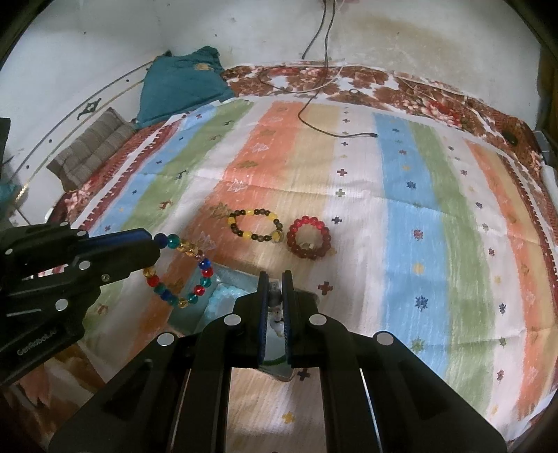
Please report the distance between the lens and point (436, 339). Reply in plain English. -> From the viewpoint of this photo, point (436, 339) is 7.7 inches away.
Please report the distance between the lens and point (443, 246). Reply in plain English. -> From the viewpoint of this photo, point (443, 246) is 10.7 inches away.
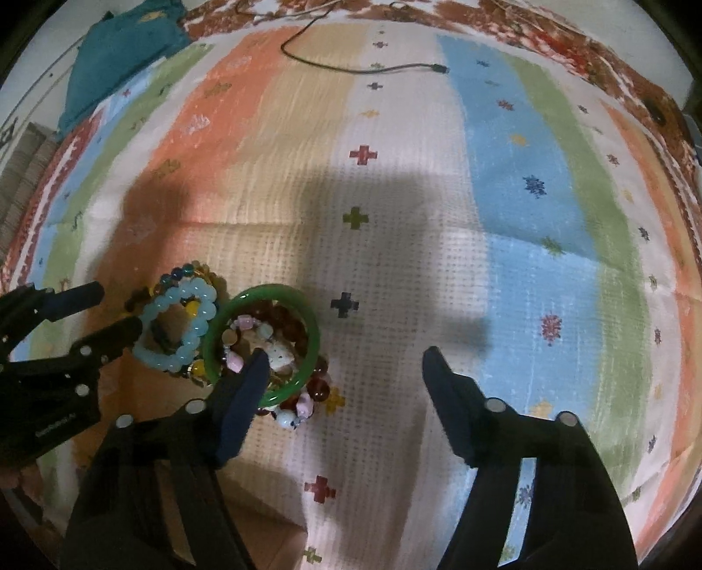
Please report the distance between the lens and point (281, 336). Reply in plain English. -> From the viewpoint of this photo, point (281, 336) is 6.1 inches away.
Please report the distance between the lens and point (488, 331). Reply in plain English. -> From the viewpoint of this photo, point (488, 331) is 5.7 inches away.
